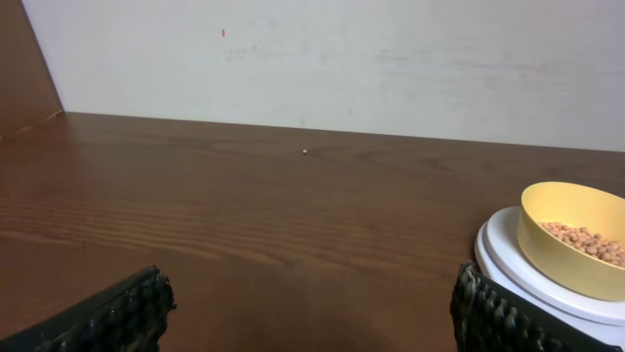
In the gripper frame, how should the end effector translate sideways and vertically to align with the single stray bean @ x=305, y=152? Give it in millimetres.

Left by 17 millimetres / down by 124 millimetres.

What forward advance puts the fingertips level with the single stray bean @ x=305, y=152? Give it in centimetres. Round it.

42 centimetres.

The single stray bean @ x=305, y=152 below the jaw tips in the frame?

No.

